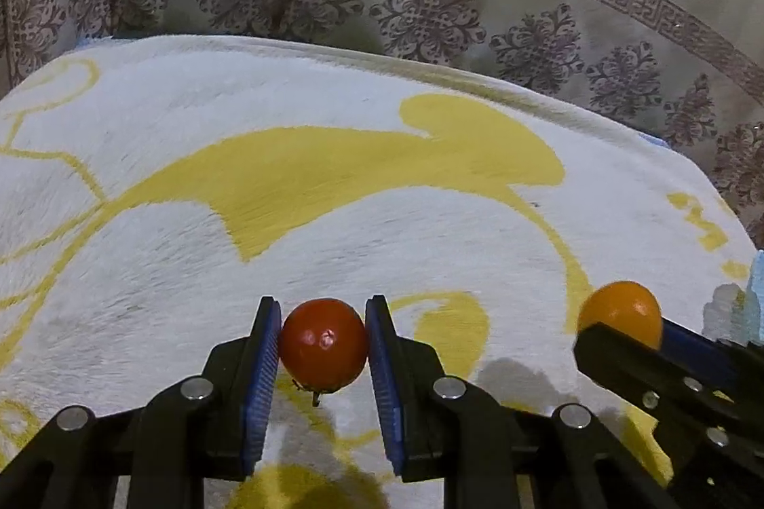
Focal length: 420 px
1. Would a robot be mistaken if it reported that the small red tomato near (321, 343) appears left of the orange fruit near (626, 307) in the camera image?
no
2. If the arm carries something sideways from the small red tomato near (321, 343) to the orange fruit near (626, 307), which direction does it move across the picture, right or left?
right
